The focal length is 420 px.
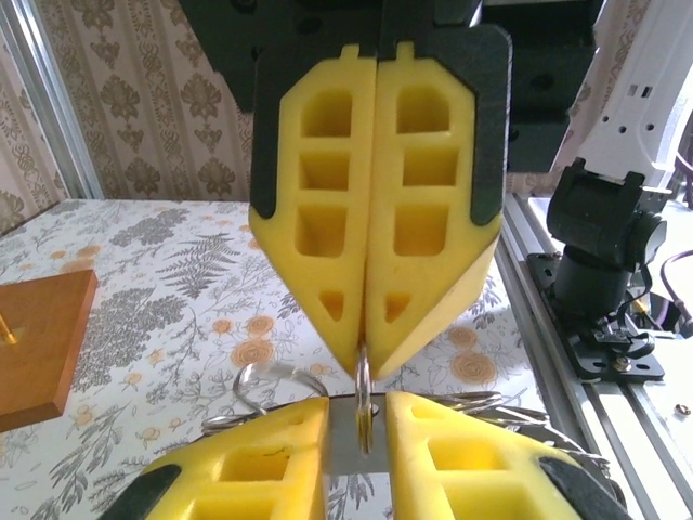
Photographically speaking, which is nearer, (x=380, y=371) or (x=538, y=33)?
(x=380, y=371)

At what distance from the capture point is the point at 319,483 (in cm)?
6.8

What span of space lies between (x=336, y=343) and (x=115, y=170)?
2.714 ft

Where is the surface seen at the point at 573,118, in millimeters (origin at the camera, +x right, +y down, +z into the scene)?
(342, -218, 641)

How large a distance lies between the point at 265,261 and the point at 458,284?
476 millimetres

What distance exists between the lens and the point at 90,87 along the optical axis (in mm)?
690

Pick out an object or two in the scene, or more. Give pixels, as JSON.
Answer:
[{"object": "thin silver keyring", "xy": [363, 393]}]

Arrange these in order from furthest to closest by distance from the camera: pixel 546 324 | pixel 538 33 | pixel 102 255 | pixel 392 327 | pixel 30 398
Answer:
pixel 102 255
pixel 546 324
pixel 30 398
pixel 538 33
pixel 392 327

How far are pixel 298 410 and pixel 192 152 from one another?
730mm

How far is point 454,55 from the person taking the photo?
8.3cm

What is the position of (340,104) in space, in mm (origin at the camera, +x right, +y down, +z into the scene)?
(-2, -33, 89)

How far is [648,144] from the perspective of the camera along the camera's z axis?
1.064 ft

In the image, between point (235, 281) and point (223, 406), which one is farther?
point (235, 281)

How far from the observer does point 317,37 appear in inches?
3.57

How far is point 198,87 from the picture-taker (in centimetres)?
66.7

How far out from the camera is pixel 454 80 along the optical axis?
0.083m

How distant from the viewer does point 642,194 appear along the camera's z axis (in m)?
0.328

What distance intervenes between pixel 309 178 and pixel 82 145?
0.823 meters
